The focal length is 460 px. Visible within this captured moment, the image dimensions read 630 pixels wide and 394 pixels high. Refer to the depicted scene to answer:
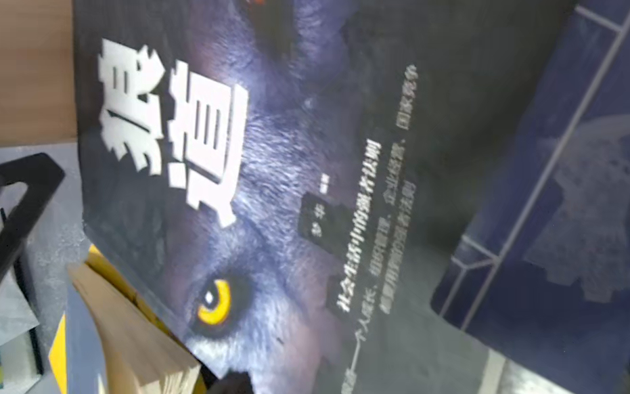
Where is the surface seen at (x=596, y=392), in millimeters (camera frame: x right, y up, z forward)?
(54, -36, 82)

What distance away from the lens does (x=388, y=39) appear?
0.112 meters

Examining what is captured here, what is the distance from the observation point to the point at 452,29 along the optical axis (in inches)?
3.87

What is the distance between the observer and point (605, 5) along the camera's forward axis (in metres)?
0.069

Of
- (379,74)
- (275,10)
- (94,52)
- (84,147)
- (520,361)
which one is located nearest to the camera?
(520,361)

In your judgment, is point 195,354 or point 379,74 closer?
point 379,74

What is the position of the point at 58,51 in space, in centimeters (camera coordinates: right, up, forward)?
(-11.2, 6.4, 23.9)

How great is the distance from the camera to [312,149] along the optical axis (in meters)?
0.138

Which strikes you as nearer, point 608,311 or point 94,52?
point 608,311

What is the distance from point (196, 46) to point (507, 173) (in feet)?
0.405

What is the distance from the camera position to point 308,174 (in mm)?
141

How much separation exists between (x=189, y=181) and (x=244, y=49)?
0.186 ft

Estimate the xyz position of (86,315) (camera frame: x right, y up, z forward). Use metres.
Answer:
(-0.101, -0.050, 0.258)

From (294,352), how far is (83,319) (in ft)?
0.495

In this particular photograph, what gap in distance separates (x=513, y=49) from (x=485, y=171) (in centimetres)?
2.6

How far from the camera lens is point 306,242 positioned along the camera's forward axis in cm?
14.6

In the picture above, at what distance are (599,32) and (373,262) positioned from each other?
79 millimetres

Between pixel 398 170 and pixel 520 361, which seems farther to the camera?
pixel 398 170

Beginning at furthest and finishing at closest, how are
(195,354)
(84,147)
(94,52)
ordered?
(84,147)
(94,52)
(195,354)

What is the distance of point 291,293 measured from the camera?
6.04 inches

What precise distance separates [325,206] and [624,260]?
83mm

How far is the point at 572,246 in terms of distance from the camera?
8.0 cm

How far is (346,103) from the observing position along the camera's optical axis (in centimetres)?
12.6
